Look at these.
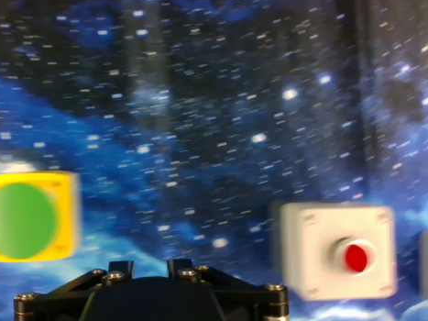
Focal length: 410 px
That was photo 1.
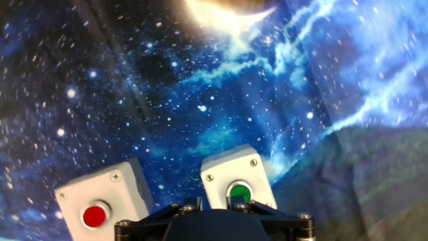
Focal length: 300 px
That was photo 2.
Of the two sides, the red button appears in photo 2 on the left.
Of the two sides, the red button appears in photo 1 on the right.
